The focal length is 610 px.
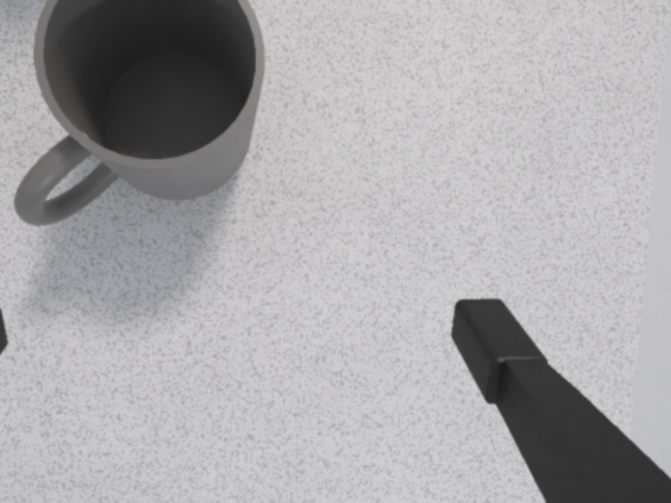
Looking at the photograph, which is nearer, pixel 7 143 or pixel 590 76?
pixel 7 143

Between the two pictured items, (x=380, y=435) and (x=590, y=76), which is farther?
(x=590, y=76)

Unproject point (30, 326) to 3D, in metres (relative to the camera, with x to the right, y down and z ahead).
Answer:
(-0.143, 0.035, 0.278)

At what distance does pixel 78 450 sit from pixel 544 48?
1.011ft

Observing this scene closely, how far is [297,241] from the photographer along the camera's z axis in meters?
0.301

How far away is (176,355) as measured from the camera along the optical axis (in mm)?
289

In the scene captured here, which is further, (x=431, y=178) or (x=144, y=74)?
(x=431, y=178)

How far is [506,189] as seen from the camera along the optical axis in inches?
12.64

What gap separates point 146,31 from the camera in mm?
256

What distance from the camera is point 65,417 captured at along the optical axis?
0.280m

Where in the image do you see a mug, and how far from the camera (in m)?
(143, 98), 0.285 m

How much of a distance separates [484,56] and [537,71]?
30mm

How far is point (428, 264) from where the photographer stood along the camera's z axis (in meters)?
0.313

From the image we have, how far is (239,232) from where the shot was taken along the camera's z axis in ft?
0.971

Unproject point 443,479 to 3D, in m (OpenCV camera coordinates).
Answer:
(0.054, 0.115, 0.312)

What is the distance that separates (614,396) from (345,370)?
0.471 feet

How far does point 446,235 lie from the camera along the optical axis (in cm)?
31.5
